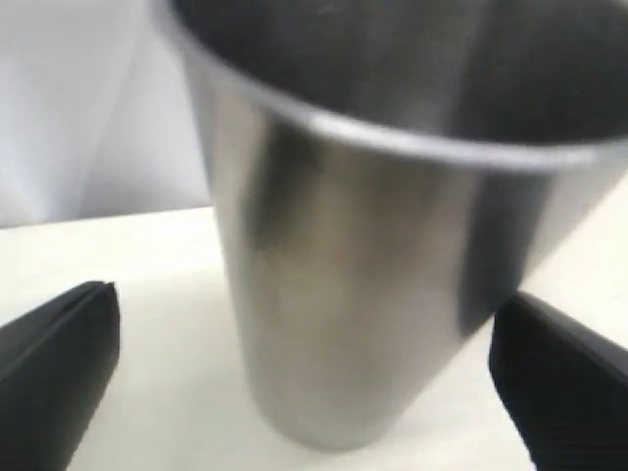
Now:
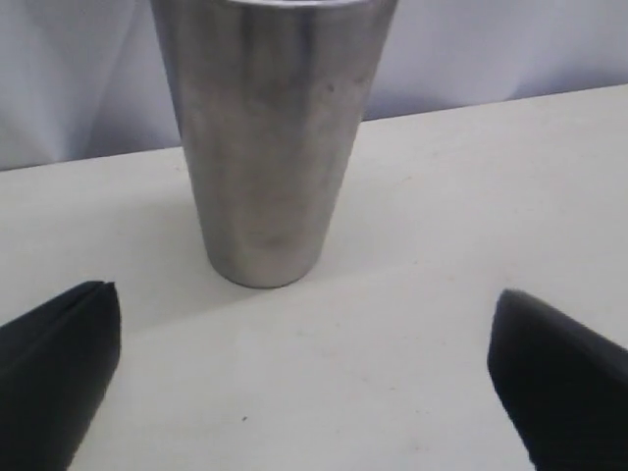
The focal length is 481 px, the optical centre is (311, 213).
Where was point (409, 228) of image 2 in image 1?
hidden
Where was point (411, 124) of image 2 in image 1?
hidden
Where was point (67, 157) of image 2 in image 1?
[55, 217]
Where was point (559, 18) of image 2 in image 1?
out of view
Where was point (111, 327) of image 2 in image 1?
on the gripper
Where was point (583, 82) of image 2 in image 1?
out of view
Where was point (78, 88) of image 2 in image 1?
[68, 138]
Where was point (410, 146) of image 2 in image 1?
hidden
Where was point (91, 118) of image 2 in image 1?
[85, 172]
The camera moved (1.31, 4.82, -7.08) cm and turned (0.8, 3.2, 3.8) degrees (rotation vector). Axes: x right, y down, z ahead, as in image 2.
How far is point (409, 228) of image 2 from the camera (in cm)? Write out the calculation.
Match in image 1: hidden, so can't triangulate
Depth by eye ≈ 27.4 cm
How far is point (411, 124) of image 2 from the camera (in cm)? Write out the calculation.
Match in image 1: hidden, so can't triangulate
Depth by eye ≈ 34.9 cm
